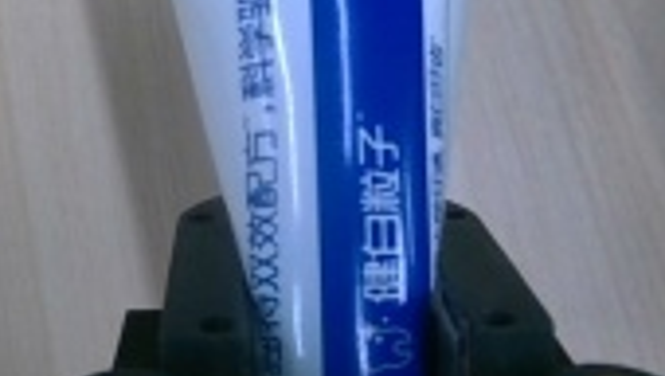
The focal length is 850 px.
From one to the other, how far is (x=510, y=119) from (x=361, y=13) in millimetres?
87

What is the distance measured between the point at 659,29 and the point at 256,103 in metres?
0.112

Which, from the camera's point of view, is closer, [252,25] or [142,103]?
[252,25]

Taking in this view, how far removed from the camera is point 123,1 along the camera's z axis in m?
0.164

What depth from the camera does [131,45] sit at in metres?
0.162

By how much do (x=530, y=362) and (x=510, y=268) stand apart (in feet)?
0.045

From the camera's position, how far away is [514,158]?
0.163m

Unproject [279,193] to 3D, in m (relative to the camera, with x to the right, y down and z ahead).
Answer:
(-0.005, 0.001, 0.085)

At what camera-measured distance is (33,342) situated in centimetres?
15.0

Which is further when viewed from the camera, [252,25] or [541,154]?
[541,154]

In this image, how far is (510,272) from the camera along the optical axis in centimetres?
8.9

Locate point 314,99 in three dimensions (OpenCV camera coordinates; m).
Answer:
(-0.002, -0.009, 0.084)

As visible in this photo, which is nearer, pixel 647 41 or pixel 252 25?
pixel 252 25

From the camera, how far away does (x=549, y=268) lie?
160 mm

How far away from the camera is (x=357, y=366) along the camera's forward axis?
0.084 meters

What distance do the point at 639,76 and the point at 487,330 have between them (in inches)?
4.16

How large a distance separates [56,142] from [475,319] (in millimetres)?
103

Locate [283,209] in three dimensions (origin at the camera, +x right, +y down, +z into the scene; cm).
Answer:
(-0.5, 0.2, 8.5)

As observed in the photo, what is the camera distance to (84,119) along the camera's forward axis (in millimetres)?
158

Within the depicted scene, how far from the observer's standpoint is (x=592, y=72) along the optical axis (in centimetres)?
16.7

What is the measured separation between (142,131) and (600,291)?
0.293 feet
